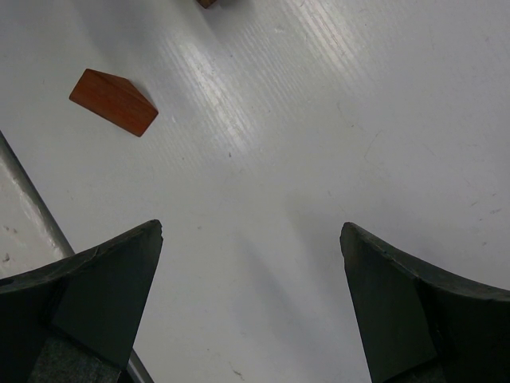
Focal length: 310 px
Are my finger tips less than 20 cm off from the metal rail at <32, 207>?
no
